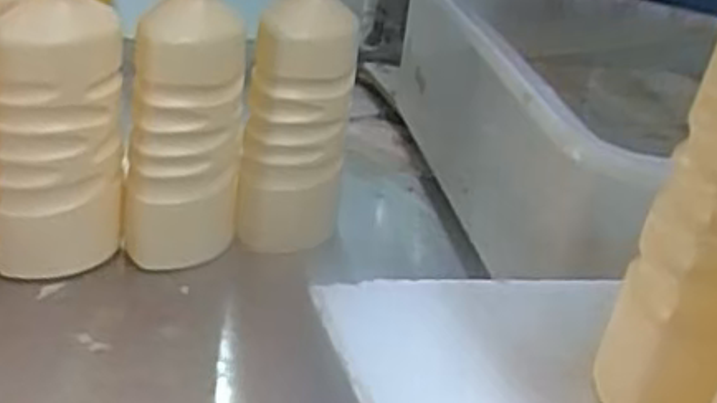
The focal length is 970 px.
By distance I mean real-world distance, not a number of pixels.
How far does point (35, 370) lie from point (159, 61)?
21.3 centimetres

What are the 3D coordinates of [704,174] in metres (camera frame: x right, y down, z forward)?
(0.130, -0.010, 0.377)

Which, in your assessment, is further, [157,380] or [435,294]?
[157,380]

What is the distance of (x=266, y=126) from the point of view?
2.277 feet

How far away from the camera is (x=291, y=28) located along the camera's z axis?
648 millimetres

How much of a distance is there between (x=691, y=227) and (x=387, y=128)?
0.618 meters

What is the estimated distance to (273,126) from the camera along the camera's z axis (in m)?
0.694

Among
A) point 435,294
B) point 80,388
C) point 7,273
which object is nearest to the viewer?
point 435,294

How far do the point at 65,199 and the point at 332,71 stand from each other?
0.205m

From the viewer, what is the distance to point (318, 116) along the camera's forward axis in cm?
69.6

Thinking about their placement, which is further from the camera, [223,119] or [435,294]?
[223,119]

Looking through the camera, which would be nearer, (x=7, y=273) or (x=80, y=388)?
(x=80, y=388)

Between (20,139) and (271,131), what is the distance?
0.181 meters

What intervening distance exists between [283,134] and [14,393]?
26.4 centimetres

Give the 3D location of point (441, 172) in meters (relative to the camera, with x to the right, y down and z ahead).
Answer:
(0.077, -0.027, 0.912)

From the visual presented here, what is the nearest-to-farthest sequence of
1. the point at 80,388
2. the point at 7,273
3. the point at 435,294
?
the point at 435,294, the point at 80,388, the point at 7,273

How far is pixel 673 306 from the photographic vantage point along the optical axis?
0.384m

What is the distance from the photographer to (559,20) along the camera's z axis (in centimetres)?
95.3

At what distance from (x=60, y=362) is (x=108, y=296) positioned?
82mm

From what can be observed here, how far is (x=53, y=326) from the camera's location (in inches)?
24.23

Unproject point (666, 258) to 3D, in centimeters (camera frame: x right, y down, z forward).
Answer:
(12.1, 2.3, 39.5)

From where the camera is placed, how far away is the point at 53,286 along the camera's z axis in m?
0.652

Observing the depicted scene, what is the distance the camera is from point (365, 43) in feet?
3.827
